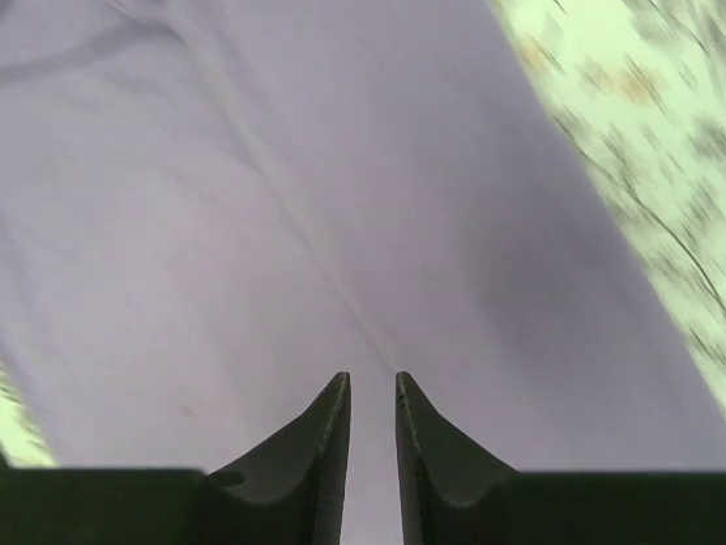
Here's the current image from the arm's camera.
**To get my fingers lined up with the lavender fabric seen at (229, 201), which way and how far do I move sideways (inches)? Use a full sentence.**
The side offset from the fingertips to the lavender fabric seen at (229, 201) works out to 2.9 inches left.

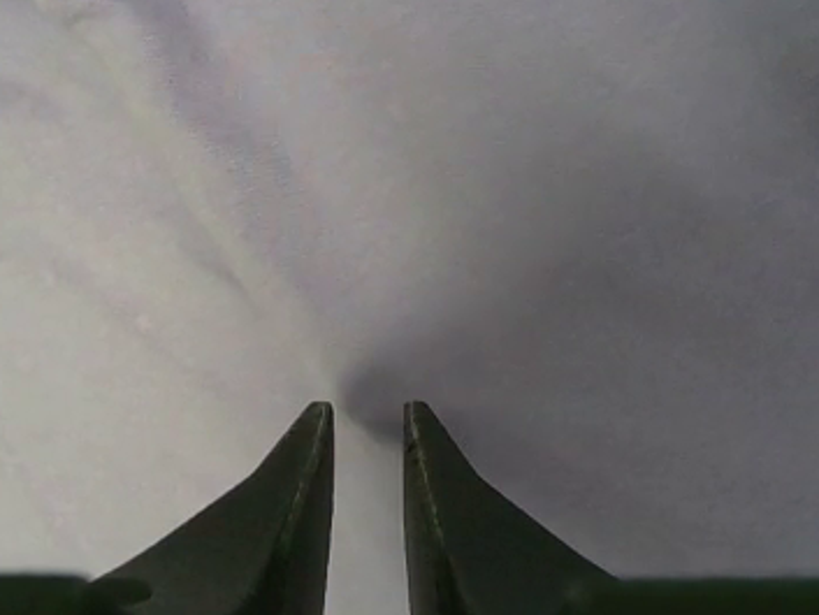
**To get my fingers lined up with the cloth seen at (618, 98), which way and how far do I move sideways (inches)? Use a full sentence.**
The side offset from the fingertips to the cloth seen at (618, 98) works out to 1.4 inches right.

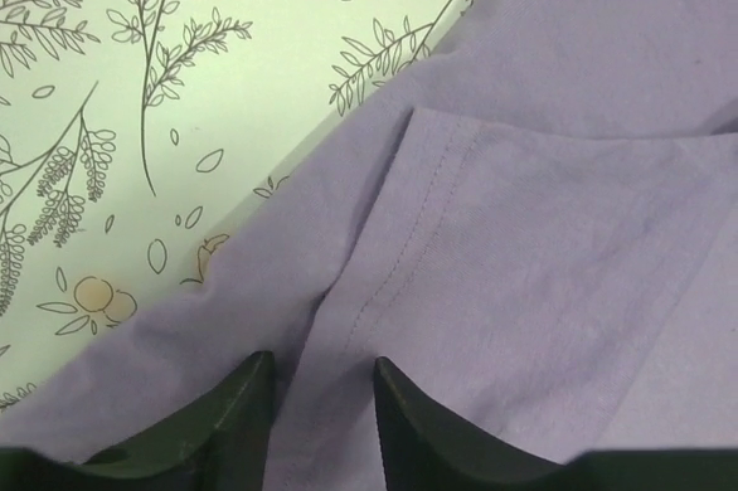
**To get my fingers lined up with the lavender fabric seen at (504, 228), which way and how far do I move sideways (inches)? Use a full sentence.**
The side offset from the fingertips to the lavender fabric seen at (504, 228) works out to 2.1 inches right.

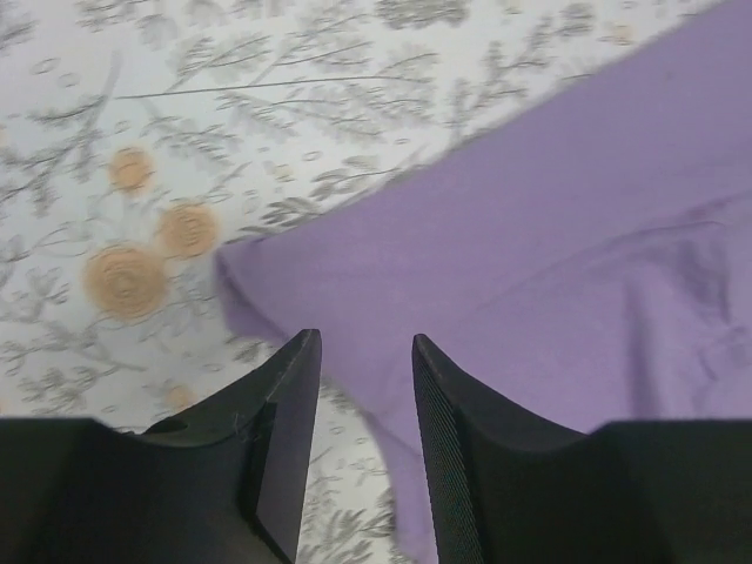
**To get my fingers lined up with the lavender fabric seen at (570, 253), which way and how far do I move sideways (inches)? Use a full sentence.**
The side offset from the fingertips to the lavender fabric seen at (570, 253) works out to 4.6 inches right.

